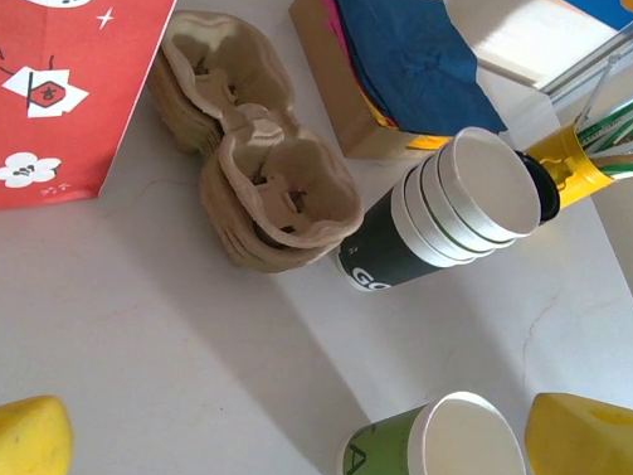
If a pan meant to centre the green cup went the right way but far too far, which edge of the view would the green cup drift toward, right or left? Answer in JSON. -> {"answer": "left"}
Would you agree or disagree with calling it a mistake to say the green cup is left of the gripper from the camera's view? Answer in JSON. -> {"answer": "agree"}
